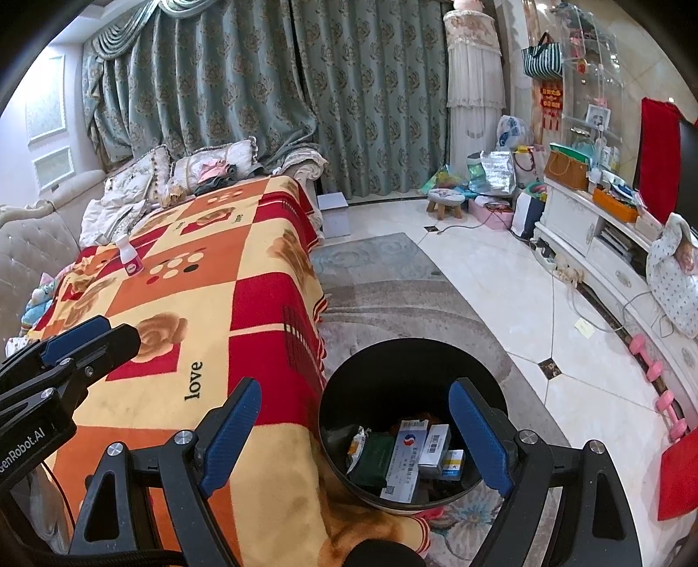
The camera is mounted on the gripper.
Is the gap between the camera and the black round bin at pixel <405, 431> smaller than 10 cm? Nope.
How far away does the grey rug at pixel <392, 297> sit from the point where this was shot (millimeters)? The camera is 1118 mm from the grey rug at pixel <392, 297>.
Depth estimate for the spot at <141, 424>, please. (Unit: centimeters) It's about 23.0 cm away.
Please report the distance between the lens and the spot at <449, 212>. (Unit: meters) The camera is 1.730 m from the spot at <449, 212>.
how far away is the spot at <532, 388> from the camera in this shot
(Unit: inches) Looks like 28.7 in.
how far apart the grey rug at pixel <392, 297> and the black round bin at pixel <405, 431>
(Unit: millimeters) It comes to 800 mm.
